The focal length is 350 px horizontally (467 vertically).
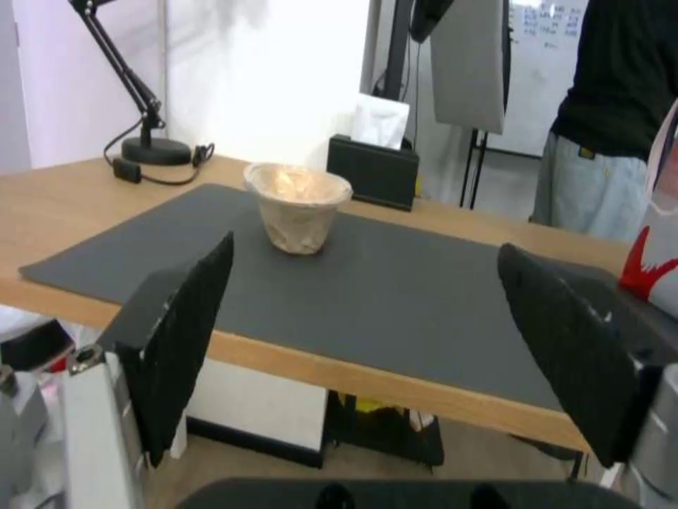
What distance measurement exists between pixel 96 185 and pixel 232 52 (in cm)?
46.7

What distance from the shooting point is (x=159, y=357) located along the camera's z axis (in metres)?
0.085

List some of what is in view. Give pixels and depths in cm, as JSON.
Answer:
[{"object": "bowl", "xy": [297, 205], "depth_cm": 39.6}]

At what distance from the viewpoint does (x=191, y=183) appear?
66.9 centimetres

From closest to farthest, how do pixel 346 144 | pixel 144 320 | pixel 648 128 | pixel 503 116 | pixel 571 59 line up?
pixel 144 320 < pixel 346 144 < pixel 648 128 < pixel 503 116 < pixel 571 59

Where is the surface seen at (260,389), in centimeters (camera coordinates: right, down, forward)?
(-26.3, 33.8, 114.8)

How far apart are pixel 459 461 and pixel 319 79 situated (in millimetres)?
1162

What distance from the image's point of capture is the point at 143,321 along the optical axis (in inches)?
3.34

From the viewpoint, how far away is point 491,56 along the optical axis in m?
1.701

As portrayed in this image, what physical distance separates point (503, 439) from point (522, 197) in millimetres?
1889

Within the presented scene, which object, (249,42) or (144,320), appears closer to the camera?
(144,320)

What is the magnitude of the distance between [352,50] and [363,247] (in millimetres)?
496

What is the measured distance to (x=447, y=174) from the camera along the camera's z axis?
3.063 m

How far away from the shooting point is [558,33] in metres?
2.412

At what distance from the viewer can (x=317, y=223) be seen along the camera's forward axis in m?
0.433

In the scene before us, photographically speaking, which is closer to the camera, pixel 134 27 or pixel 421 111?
pixel 134 27

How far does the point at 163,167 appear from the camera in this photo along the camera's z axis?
748 mm

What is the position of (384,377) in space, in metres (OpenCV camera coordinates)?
(0.040, 0.081, 0.302)
